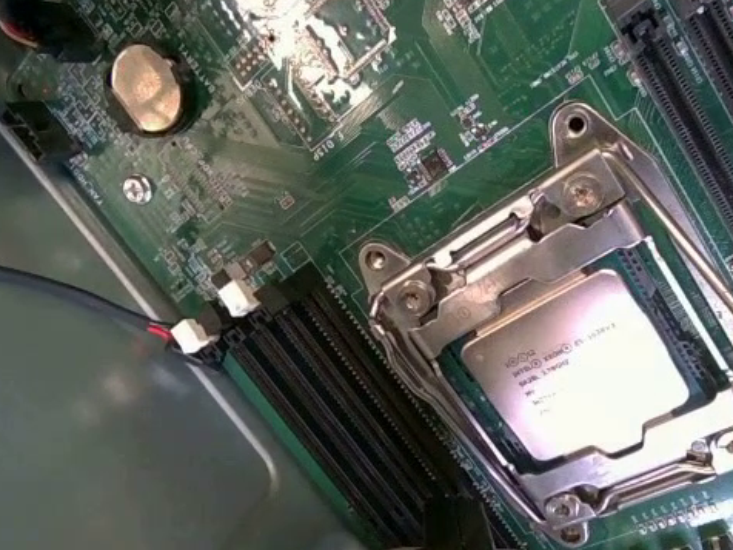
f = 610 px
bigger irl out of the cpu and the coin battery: the cpu
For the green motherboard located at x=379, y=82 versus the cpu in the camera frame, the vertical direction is up.
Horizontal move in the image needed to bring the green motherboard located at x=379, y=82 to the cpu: right.
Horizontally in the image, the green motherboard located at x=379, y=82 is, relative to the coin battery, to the right.
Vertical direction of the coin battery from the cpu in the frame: up
